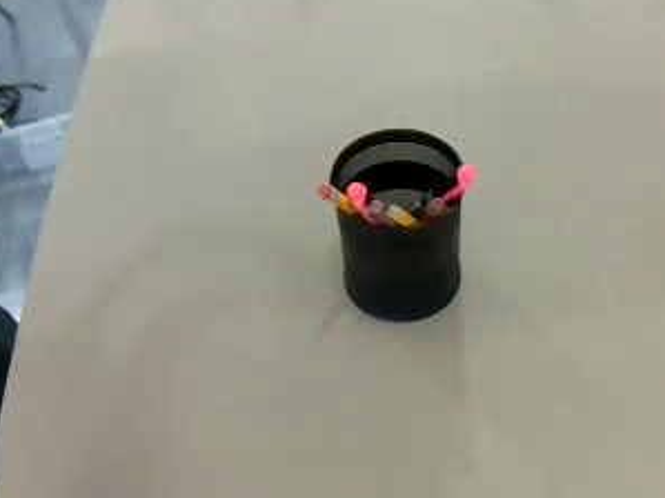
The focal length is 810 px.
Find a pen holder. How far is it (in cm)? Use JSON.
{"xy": [401, 270], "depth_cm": 49.0}
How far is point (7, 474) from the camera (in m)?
0.508
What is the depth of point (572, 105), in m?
0.633
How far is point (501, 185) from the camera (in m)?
0.594
